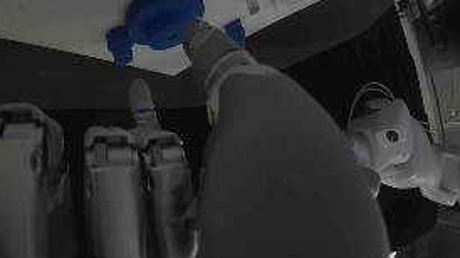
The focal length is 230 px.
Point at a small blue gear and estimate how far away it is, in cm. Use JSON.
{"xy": [156, 19], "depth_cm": 15.4}
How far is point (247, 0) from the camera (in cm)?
19.0
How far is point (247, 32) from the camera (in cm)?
28.1
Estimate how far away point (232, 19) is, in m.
0.230
